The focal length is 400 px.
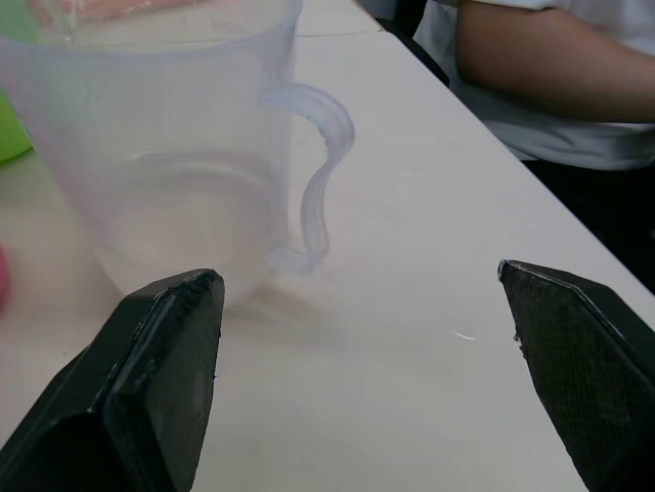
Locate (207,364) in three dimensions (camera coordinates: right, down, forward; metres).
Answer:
(-0.025, 0.025, 0.084)

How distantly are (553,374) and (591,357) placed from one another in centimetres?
1.3

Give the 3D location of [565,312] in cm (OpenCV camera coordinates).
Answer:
(4.4, 1.3, 7.4)

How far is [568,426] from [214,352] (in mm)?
74

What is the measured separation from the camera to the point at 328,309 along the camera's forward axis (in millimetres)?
170

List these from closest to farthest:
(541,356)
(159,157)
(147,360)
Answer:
(147,360) < (541,356) < (159,157)

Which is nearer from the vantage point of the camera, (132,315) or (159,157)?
(132,315)

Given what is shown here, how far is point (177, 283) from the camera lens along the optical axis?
0.258 feet

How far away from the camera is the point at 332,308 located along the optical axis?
170mm

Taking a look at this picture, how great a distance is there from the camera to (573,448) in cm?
7.2

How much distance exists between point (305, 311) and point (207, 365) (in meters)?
0.086

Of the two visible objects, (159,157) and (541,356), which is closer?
(541,356)

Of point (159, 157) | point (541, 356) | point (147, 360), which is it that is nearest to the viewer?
point (147, 360)

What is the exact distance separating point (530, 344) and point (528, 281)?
0.55 inches

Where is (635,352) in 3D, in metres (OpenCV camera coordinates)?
(0.046, 0.016, 0.059)

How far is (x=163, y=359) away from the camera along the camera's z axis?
0.061 meters

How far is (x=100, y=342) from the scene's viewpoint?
62 mm

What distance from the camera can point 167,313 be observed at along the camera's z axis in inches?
2.66

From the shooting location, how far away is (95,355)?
0.193ft

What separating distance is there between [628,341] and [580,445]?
0.074 feet

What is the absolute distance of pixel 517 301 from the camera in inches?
3.73

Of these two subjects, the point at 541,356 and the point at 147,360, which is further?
the point at 541,356
